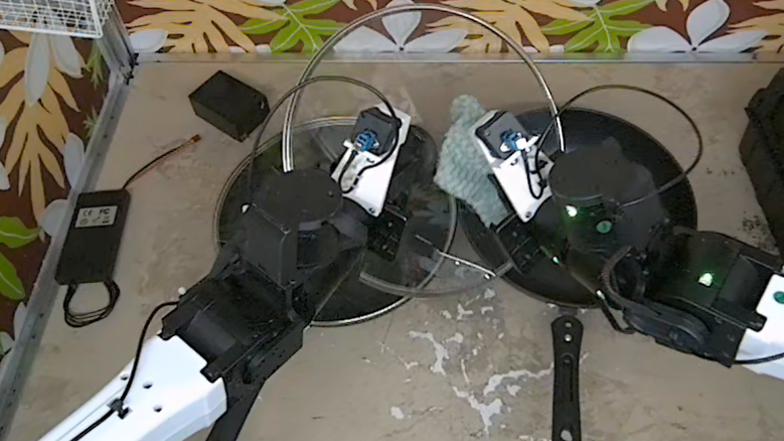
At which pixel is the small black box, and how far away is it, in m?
(245, 108), 1.116 m
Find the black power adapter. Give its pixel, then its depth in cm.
(95, 239), 100.1 cm
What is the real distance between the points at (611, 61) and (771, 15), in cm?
26.4
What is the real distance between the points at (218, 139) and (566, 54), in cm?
59.4
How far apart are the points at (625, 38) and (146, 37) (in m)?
0.810
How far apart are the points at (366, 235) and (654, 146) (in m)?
0.523
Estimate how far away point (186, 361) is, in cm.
51.1
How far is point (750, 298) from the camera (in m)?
0.497
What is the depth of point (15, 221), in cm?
96.9
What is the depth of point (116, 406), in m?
0.479
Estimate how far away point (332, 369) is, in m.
0.910
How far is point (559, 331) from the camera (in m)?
0.845
